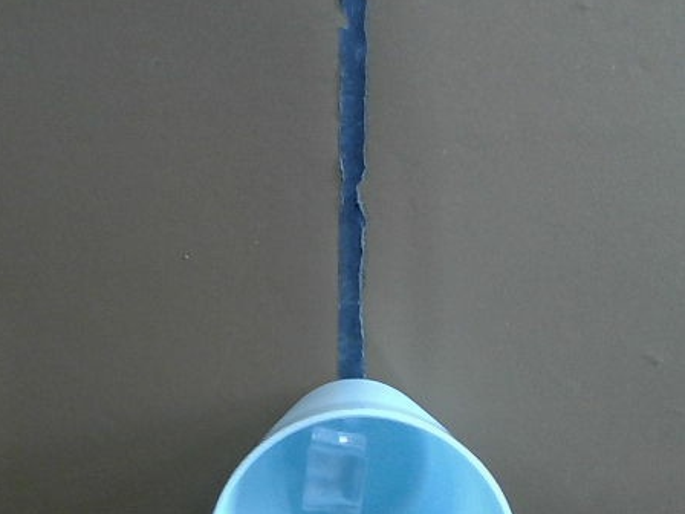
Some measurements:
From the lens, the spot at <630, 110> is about 0.249 m away.
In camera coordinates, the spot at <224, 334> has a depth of 0.252 m.
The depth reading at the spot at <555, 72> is 0.248 m.
